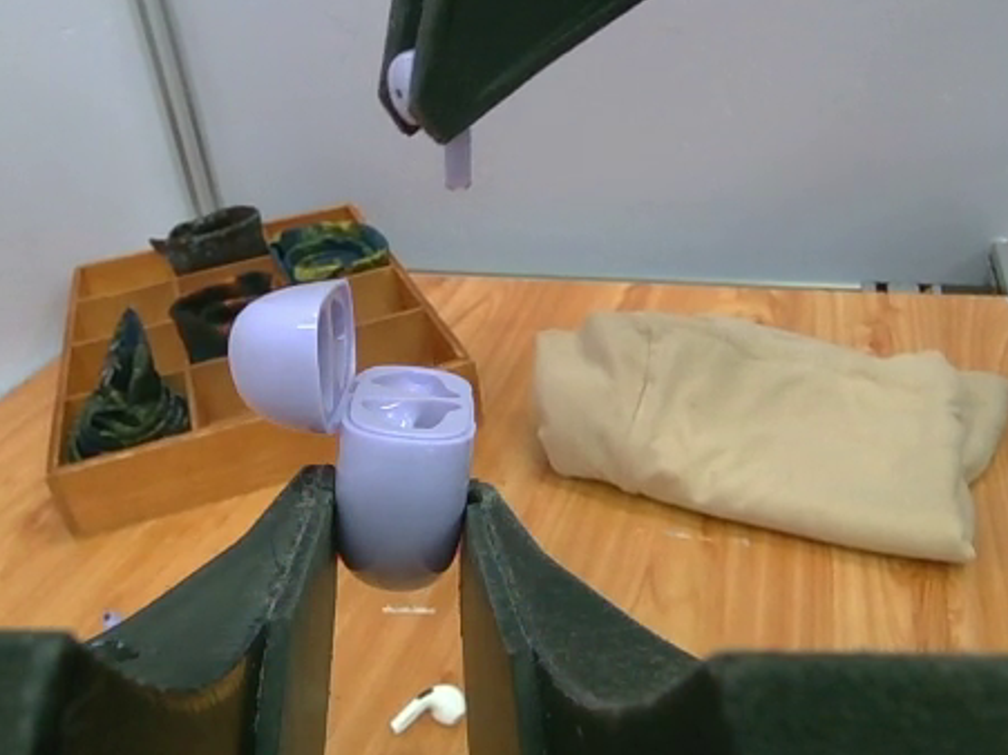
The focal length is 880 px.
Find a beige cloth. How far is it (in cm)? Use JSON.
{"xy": [743, 421], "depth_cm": 46.7}
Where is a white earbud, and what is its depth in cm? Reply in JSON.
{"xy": [441, 700], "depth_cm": 36.9}
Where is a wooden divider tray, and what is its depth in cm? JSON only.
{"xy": [233, 452], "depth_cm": 52.1}
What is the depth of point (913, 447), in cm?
43.0
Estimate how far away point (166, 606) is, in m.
0.09
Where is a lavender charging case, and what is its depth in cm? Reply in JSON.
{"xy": [405, 425], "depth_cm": 12.9}
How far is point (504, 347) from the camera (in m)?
0.64
